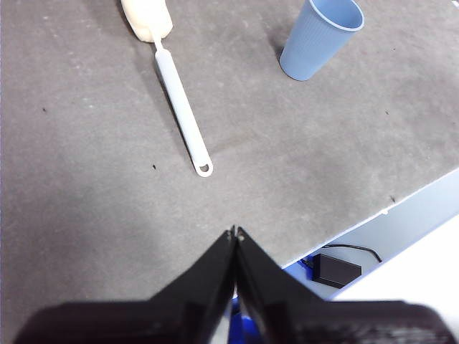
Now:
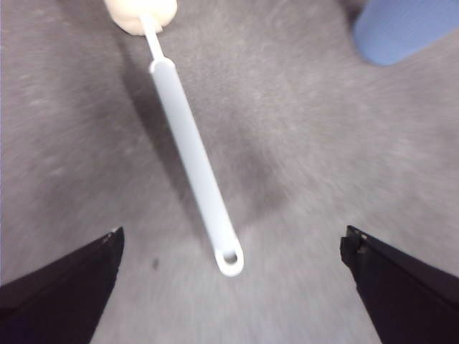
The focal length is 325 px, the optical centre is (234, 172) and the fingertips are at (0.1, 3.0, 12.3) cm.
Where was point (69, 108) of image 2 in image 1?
[99, 74]
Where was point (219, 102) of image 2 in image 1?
[197, 84]
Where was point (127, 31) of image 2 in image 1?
[138, 37]
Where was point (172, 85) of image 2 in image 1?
[169, 63]
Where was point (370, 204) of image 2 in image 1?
[292, 152]
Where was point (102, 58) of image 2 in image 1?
[121, 50]
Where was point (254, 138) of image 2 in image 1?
[219, 107]
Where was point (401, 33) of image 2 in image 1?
[306, 54]
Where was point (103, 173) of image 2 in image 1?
[121, 111]
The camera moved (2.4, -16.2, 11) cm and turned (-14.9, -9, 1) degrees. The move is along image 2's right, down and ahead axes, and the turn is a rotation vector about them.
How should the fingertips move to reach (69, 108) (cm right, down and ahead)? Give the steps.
In image 1: (99, 74)
Lens distortion: small
Corrected for the turn = (99, 74) rotated by (14.9, 9, -1) degrees = (141, -18)
Disparity in y = -18 − 108 = -126 px
Pixels from centre = -18 − 172 = -190 px
Depth = (focal length × move down − pixels from centre × move ahead) / disparity = (325 × (-16.2) − (-190) × 11) / (-126) = (-5265 − (-2090)) / (-126) = -3175 / (-126) = 25.2 cm
Right of the camera = (x − centre x) × depth / focal length = (69 − 234) × 25.2 / 325 = -12.8 cm
Down from the camera = (y − centre y) × depth / focal length = (108 − 172) × 25.2 / 325 = -5.0 cm
From the fingertips = (right, down, depth) − fingertips = (-12.8, -5.0, 25.2) − (0.1, 3.0, 12.3) = (-12.9, -8.0, 12.9) cm
Between the fingers? no
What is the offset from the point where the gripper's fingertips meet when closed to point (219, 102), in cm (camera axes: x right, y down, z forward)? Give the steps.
In image 1: (197, 84)
Lens distortion: small
Corrected for the turn = (197, 84) rotated by (14.9, 9, -1) degrees = (245, -15)
Disparity in y = -15 − 102 = -117 px
Pixels from centre = -15 − 172 = -187 px
Depth = (focal length × move down − pixels from centre × move ahead) / disparity = (325 × (-16.2) − (-187) × 11) / (-117) = (-5265 − (-2057)) / (-117) = -3208 / (-117) = 27.4 cm
Right of the camera = (x − centre x) × depth / focal length = (219 − 234) × 27.4 / 325 = -1.3 cm
Down from the camera = (y − centre y) × depth / focal length = (102 − 172) × 27.4 / 325 = -5.9 cm
From the fingertips = (right, down, depth) − fingertips = (-1.3, -5.9, 27.4) − (0.1, 3.0, 12.3) = (-1.4, -8.9, 15.1) cm
Between the fingers? no
